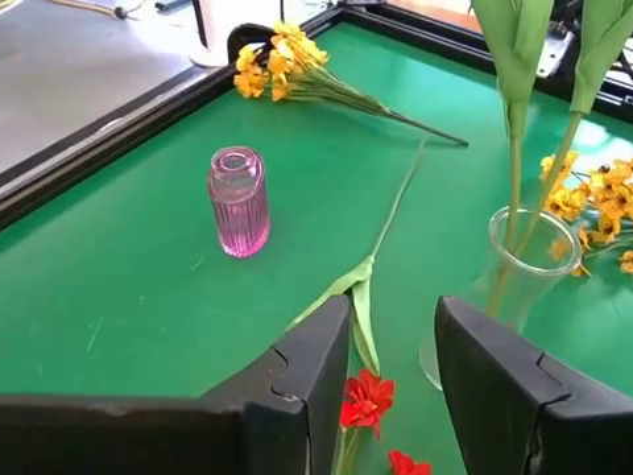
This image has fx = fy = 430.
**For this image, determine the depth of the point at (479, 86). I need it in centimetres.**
58.2 cm

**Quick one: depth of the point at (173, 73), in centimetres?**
230.4 cm

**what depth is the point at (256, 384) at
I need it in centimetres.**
6.4 cm

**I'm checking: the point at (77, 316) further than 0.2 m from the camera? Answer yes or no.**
yes

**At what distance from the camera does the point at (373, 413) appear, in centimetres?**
27.6 cm

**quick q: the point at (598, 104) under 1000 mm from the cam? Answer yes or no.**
yes

